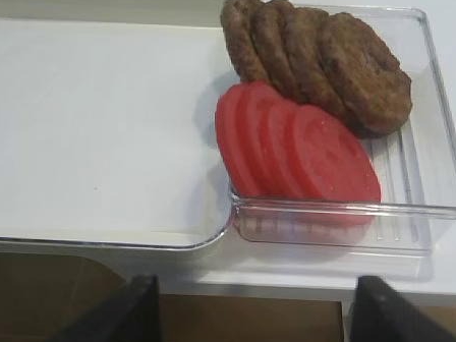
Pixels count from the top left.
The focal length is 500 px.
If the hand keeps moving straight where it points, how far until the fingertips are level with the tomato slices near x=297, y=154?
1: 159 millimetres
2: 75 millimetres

1

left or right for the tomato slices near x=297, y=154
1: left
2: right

2

